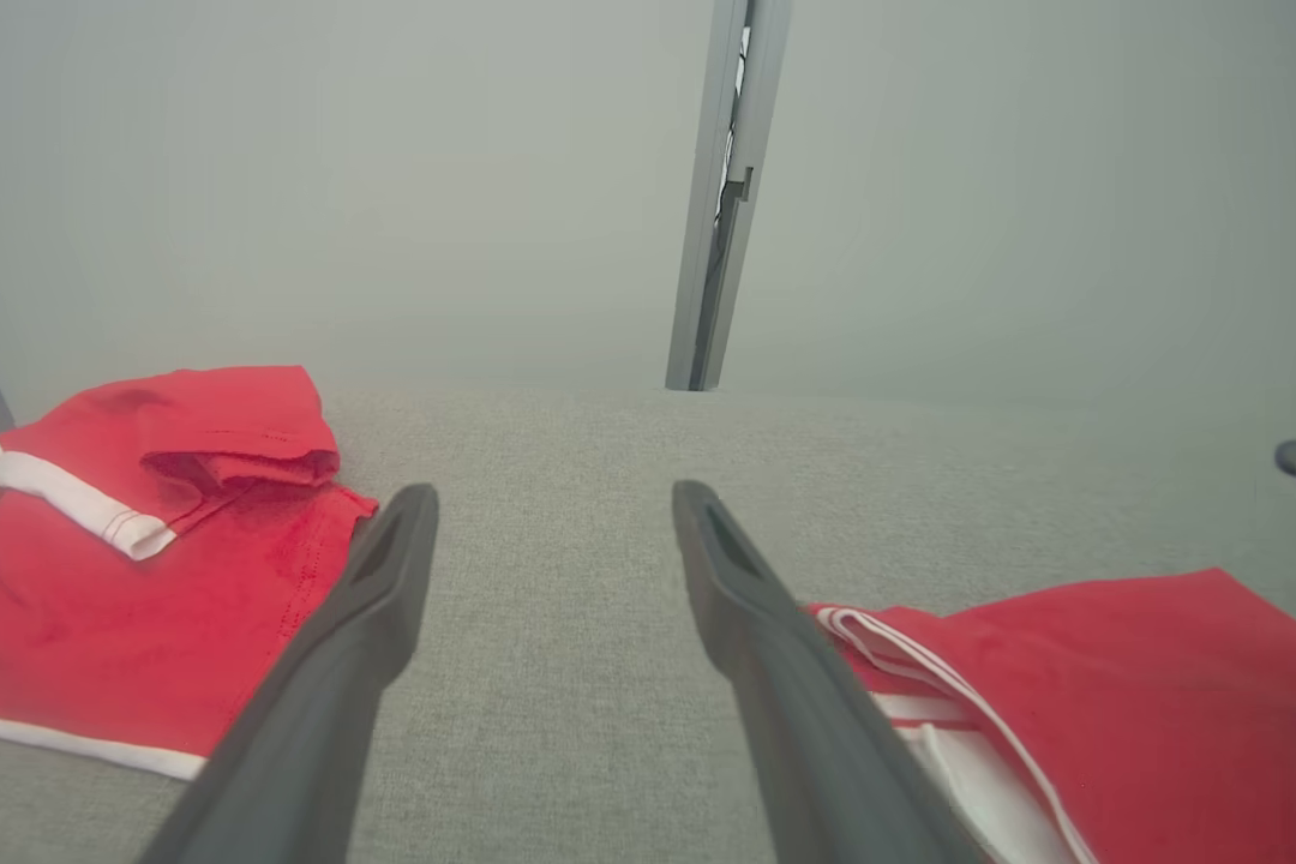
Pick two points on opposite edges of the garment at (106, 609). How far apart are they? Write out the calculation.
Physical span ~ 18.1 cm
Edge pixels: (29, 743), (246, 369)
Apparent span = sqrt((246 - 29)**2 + (743 - 369)**2) = 432 px
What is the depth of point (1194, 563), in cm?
28.5
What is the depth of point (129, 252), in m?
0.718
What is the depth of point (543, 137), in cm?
63.9
